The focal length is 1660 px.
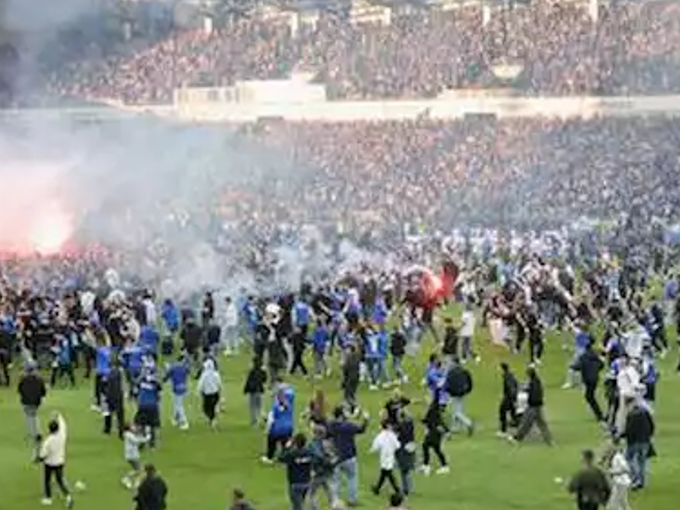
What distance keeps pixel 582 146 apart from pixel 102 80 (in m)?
21.7

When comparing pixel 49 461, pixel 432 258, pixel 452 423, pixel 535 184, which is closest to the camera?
pixel 49 461

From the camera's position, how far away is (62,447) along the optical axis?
20.9 m

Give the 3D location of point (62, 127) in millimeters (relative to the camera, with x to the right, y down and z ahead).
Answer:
(-11243, -5126, 67174)

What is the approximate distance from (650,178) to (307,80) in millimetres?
16335

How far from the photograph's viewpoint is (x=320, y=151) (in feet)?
216

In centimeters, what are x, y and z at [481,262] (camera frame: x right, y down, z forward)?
(373, 21, 4448)

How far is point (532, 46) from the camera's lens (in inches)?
2599

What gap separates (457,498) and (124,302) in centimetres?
1213

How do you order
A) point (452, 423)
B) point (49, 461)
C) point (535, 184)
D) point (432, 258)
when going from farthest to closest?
point (535, 184) > point (432, 258) > point (452, 423) > point (49, 461)

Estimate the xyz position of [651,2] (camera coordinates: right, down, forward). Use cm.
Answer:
(1201, -971, 6565)

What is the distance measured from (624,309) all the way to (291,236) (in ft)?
52.3

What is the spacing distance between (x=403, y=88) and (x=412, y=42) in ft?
9.16

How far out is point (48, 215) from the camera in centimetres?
5428

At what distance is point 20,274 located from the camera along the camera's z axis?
39.1 metres

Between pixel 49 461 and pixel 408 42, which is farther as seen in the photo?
pixel 408 42

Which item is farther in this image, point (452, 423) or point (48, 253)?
point (48, 253)

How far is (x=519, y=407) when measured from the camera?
1006 inches

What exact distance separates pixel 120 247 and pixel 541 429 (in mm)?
22288

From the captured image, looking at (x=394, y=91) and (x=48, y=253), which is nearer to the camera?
(x=48, y=253)

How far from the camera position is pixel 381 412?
26989 mm

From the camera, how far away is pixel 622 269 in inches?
1559

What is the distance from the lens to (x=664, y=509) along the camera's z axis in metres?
20.8
